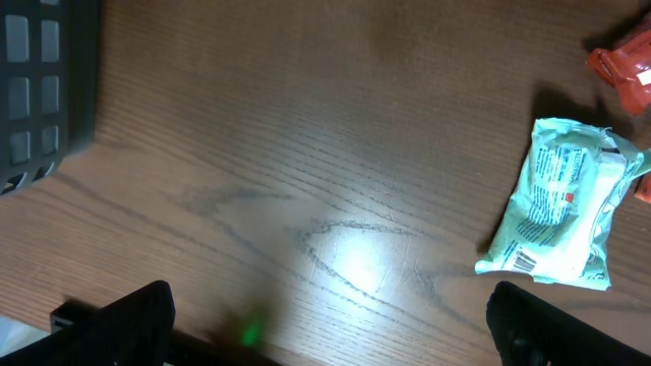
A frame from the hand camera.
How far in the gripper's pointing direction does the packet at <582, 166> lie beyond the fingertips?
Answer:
about 4.3 inches
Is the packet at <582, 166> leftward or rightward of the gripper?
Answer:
right
